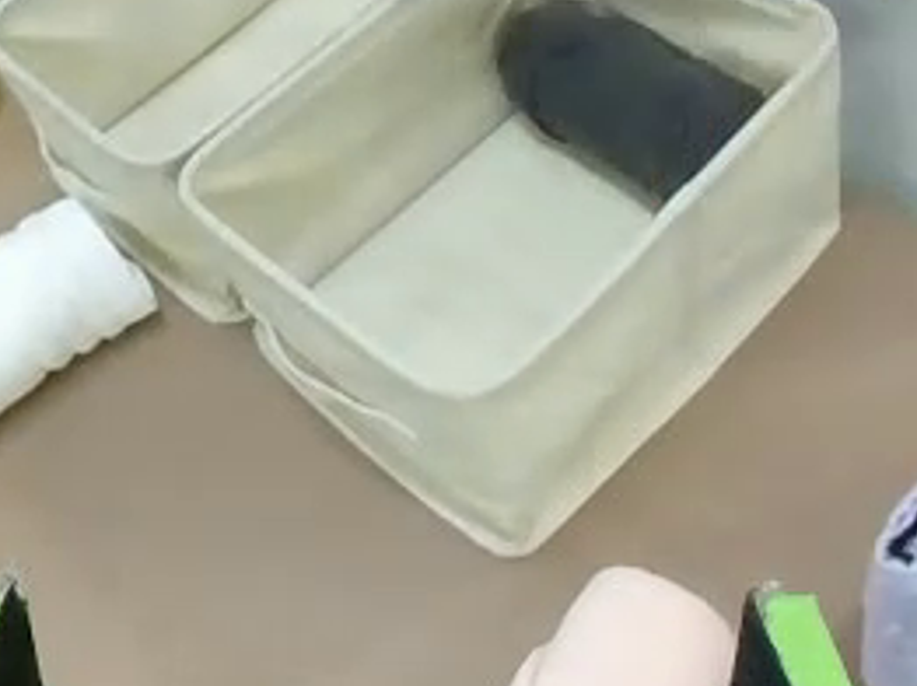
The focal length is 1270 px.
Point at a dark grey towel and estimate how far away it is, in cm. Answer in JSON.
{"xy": [638, 106], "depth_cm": 67.2}
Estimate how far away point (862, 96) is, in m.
0.73
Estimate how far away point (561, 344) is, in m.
0.52
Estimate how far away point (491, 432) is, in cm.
52.6
